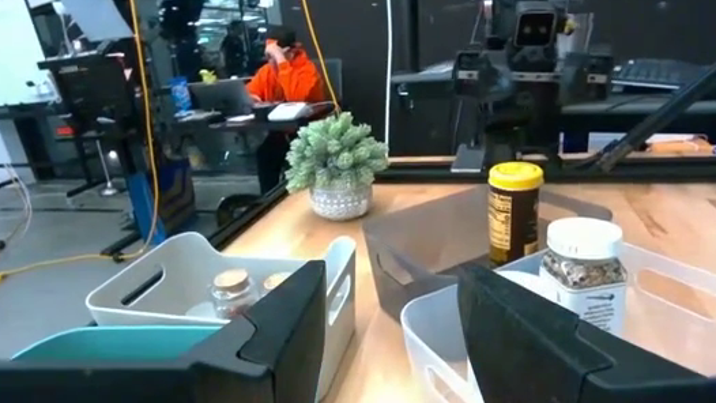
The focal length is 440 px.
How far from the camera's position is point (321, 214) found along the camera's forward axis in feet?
2.10

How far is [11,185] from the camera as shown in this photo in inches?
161.93

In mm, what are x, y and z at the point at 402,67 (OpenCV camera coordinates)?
(117, -359, 1191)

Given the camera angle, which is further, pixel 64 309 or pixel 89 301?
pixel 64 309

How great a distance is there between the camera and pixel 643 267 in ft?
1.07

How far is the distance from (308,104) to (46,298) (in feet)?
5.47

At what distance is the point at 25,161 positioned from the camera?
13.227 ft

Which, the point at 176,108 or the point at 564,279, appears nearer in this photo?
the point at 564,279

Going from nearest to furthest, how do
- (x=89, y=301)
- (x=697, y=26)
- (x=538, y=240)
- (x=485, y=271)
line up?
(x=485, y=271), (x=89, y=301), (x=538, y=240), (x=697, y=26)

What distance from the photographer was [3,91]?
11.171 ft

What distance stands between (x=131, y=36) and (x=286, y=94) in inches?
60.61

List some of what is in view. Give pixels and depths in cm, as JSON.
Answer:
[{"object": "table", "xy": [679, 215], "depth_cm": 55.7}]

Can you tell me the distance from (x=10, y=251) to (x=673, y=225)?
137.65 inches

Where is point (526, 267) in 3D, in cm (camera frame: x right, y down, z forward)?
(12.5, 4.9, 33.3)

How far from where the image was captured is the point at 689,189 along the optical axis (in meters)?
0.62

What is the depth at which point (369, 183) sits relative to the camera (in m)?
0.61

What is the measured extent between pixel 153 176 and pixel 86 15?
155.9 centimetres

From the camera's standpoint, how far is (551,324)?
7.4cm
